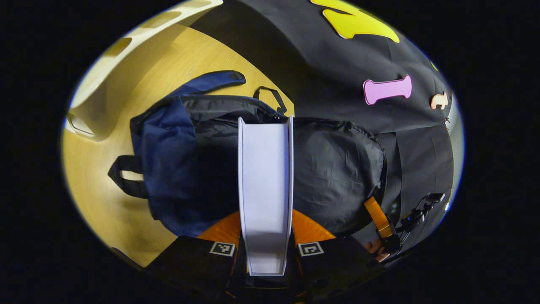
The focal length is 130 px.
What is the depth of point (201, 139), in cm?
19.9
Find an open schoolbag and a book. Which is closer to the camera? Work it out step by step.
Open schoolbag: pixel (211, 160), depth ~ 20.5 cm
Book: pixel (265, 186), depth ~ 9.4 cm
Depths: 9.4 < 20.5
Closer: book
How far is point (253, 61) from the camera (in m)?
0.367
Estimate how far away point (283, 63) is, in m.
0.364
